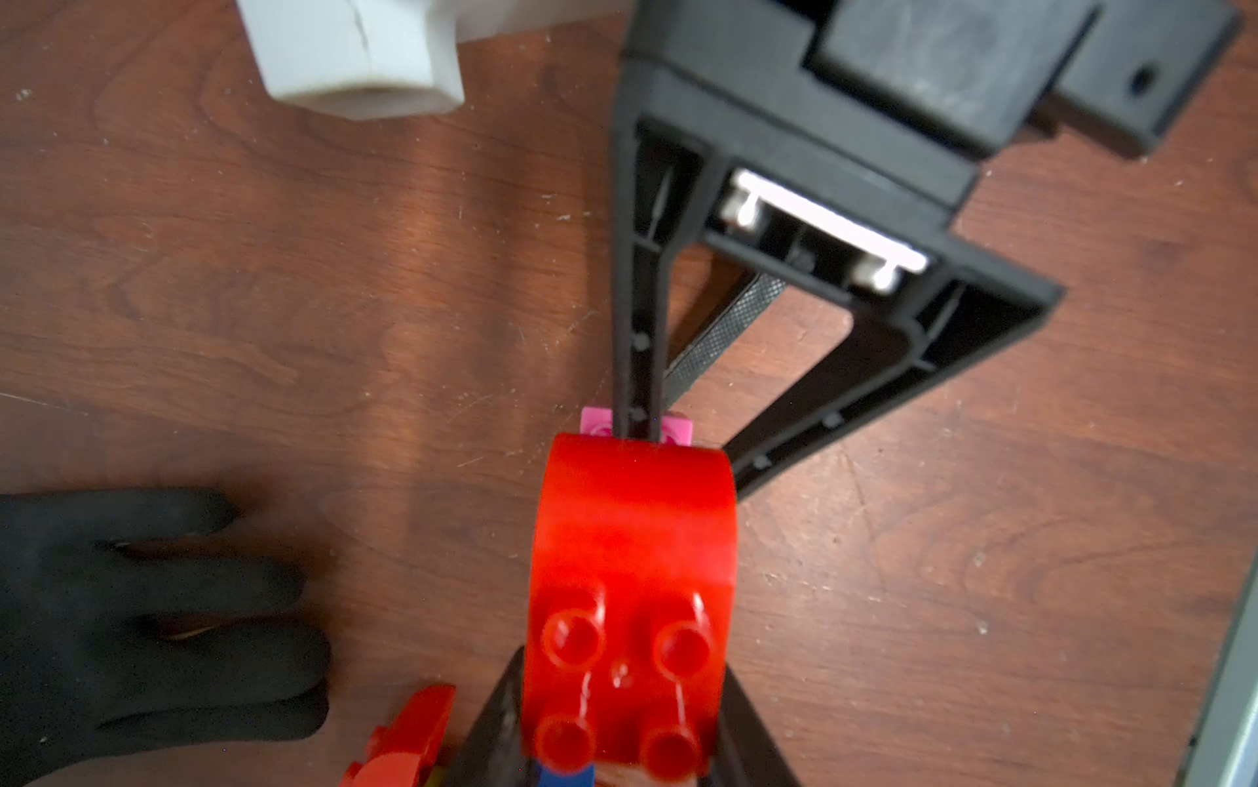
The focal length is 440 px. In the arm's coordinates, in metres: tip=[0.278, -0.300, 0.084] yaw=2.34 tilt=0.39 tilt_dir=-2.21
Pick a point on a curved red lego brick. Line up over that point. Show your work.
Curved red lego brick: at (633, 538)
Where the gripper would land: (620, 652)
Gap right in the image ≈ 0.004 m
Gap up in the image ≈ 0.033 m
Image right, in the arm's axes = (cos(yaw), sin(yaw)) = (cos(2.34), sin(2.34)) = (-0.696, 0.718)
Image up, in the arm's axes = (-sin(yaw), cos(yaw)) = (-0.718, -0.696)
Move = gap right × image right + gap up × image up = 0.004 × (-0.696, 0.718) + 0.033 × (-0.718, -0.696) = (-0.026, -0.020) m
Target = tip + move = (0.278, -0.300) + (-0.026, -0.020) = (0.252, -0.320) m
Distance to move = √((-0.026)² + (-0.020)²) = 0.033 m
Lined up to begin with (within 0.02 m)? 0.033 ≥ 0.02, so no
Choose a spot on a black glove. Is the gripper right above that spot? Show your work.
Black glove: at (136, 613)
Where the gripper would land: (620, 652)
Gap right in the image ≈ -0.177 m
Gap up in the image ≈ -0.025 m (as if seen from straight overhead; perspective puts the point's pixel above the landing spot)
Image right, in the arm's axes = (cos(yaw), sin(yaw)) = (cos(2.34), sin(2.34)) = (-0.696, 0.718)
Image up, in the arm's axes = (-sin(yaw), cos(yaw)) = (-0.718, -0.696)
Move = gap right × image right + gap up × image up = -0.177 × (-0.696, 0.718) + (-0.025) × (-0.718, -0.696) = (0.141, -0.110) m
Target = tip + move = (0.278, -0.300) + (0.141, -0.110) = (0.419, -0.410) m
Distance to move = √(0.141² + (-0.110)²) = 0.179 m
Lined up (within 0.02 m)? 0.179 ≥ 0.02, so no
